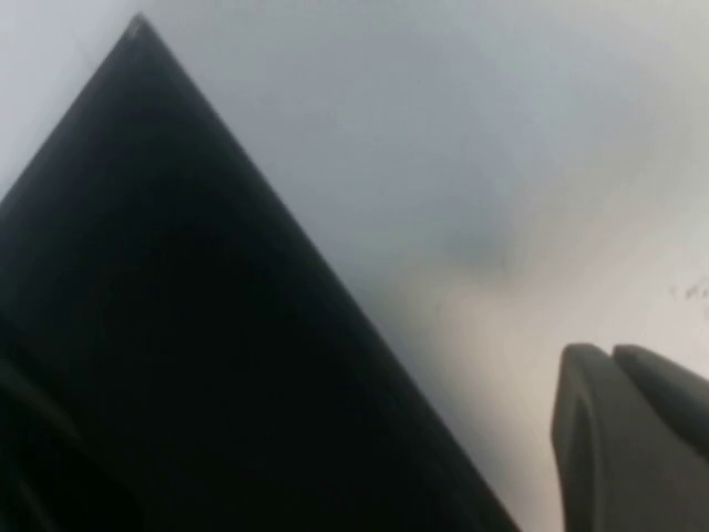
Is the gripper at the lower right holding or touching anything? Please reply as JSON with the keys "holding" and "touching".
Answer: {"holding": null, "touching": null}
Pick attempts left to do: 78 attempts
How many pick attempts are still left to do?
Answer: 78 attempts
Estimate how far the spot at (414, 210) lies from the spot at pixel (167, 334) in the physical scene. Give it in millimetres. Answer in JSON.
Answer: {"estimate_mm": 66}
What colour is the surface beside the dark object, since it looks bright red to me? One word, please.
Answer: White
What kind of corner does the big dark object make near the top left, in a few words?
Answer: A pointed, roughly right-angled corner
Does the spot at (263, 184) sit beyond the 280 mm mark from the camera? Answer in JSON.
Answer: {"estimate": false}
